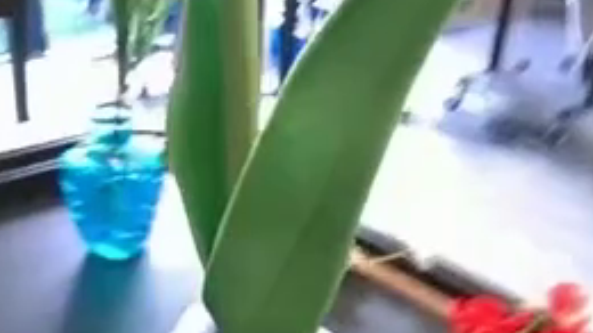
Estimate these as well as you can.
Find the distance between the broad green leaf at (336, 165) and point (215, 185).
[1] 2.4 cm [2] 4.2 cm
[1]
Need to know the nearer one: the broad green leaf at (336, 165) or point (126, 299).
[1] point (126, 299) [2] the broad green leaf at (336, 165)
[2]
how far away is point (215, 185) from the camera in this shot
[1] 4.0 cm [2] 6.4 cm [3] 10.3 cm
[3]
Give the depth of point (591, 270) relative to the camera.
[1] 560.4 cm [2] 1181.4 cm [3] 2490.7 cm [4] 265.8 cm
[4]
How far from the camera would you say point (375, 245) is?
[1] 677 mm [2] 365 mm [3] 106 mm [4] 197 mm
[1]
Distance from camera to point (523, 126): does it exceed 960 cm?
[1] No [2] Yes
[1]
